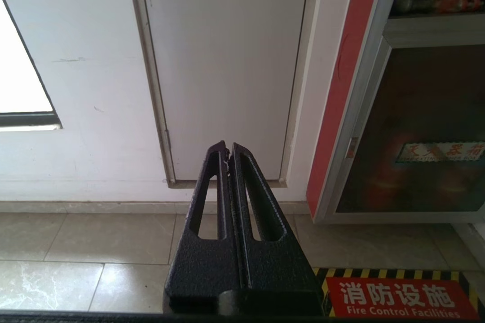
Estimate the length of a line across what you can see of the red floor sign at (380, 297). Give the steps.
True size ≈ 50.5 cm
Endpoints: (329, 296), (468, 300)
Size in the image = √((468 - 329)² + (300 - 296)²) = 139 px
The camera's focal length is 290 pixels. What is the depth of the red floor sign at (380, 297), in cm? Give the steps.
Distance = focal length × true size / size in the image = 290 × 50.5 / 139 = 105.4 cm
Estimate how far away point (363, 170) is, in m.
1.04
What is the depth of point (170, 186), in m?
1.42
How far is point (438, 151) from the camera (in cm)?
96.9
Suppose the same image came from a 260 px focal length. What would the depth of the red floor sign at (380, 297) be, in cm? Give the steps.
Distance = focal length × true size / size in the image = 260 × 50.5 / 139 = 94.5 cm
